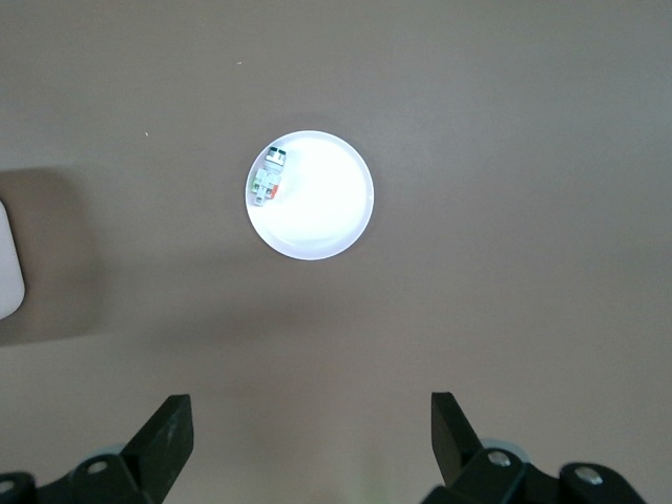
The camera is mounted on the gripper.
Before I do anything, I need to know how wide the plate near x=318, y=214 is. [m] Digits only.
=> 0.183
